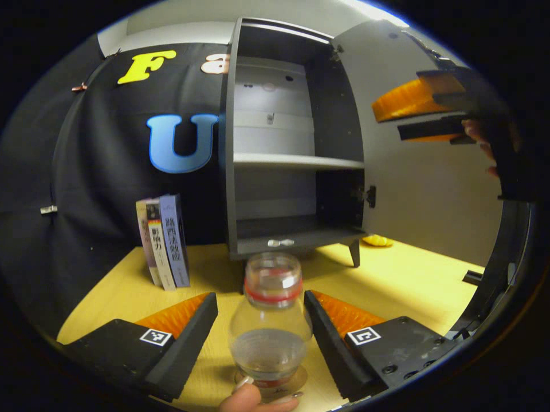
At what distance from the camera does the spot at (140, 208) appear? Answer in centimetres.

32.8cm.

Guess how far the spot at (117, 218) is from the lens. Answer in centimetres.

54.9cm.

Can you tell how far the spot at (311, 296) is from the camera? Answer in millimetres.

129mm.

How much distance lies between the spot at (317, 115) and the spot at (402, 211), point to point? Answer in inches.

20.8in.

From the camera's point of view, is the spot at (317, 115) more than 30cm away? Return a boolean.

True

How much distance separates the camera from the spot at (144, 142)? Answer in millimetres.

567mm.

